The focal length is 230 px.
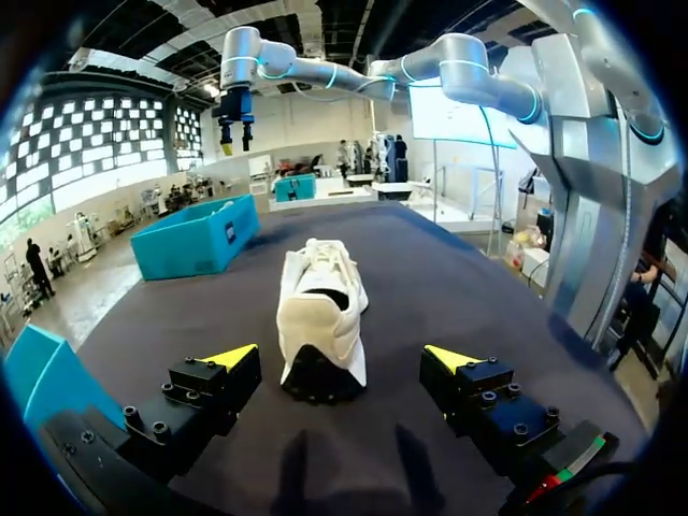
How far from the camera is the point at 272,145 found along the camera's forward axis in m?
5.771

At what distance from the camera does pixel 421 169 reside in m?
4.245

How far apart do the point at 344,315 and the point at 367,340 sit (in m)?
0.111

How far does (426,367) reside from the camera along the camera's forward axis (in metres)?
0.105

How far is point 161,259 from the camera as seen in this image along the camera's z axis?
46.1 cm

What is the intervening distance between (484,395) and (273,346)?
0.276 meters

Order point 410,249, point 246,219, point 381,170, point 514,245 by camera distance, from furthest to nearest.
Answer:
point 381,170, point 514,245, point 246,219, point 410,249

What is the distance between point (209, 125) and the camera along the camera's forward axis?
5.134 meters

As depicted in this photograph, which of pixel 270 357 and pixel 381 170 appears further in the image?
pixel 381 170

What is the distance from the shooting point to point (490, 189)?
271.6 cm

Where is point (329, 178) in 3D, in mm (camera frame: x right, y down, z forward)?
(-244, -1635, 4198)

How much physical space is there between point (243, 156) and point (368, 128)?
3.734 metres

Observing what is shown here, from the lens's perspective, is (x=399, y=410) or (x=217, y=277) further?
(x=217, y=277)

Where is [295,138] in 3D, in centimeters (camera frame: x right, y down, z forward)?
(-135.8, -362.2, 577.5)

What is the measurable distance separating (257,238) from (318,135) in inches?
245.57

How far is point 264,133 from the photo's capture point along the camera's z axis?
5607 millimetres

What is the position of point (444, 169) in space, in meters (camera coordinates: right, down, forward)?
(1.870, -1.717, 3.603)

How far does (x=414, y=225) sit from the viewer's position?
0.729 m

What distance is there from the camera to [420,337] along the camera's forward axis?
0.281 m

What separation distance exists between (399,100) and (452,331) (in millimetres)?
6362

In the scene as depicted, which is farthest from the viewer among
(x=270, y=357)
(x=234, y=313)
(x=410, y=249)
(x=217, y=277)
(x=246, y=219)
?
(x=246, y=219)

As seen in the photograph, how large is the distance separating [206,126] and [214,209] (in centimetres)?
697.0

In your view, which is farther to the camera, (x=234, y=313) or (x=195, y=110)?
(x=195, y=110)
